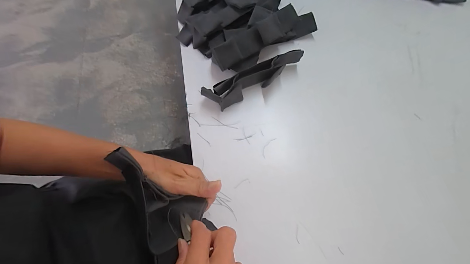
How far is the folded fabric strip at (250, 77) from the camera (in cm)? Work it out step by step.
Endpoints: (201, 94), (304, 51)
Actual span ≈ 21.0 cm
Span in pixels = √((304 - 201)² + (94 - 51)²) = 112 px
Focal length ≈ 210 px
Distance from the camera = focal length × actual span / span in pixels = 210 × 21.0 / 112 = 39.4 cm
